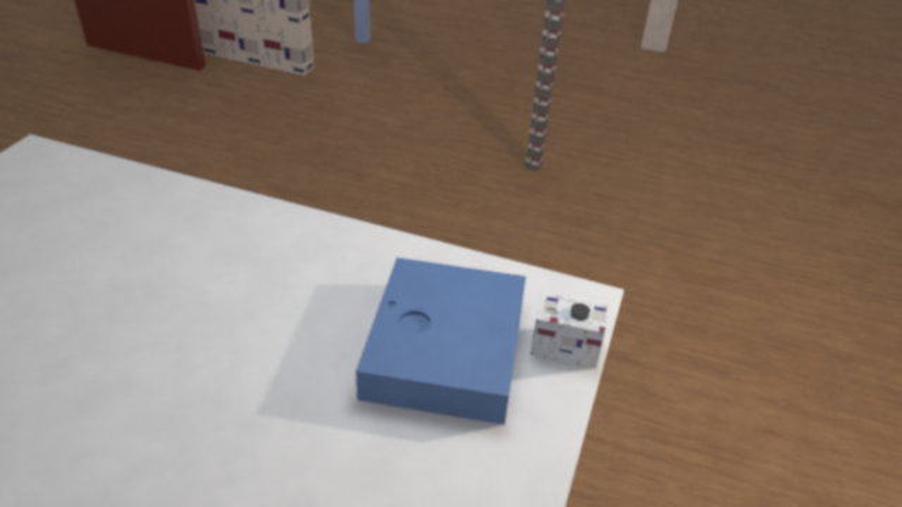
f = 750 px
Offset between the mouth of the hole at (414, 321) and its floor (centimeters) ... 0.6 centimetres
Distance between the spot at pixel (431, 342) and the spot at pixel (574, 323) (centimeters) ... 16.1 centimetres
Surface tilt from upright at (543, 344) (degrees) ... 0°
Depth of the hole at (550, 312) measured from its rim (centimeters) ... 0.4 centimetres
